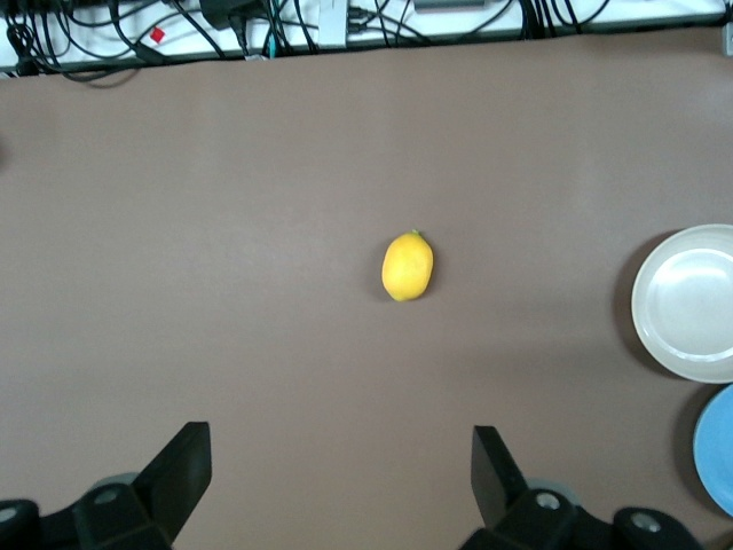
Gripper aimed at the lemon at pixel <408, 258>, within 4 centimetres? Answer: No
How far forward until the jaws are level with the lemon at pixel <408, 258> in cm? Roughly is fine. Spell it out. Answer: Thirty-nine centimetres
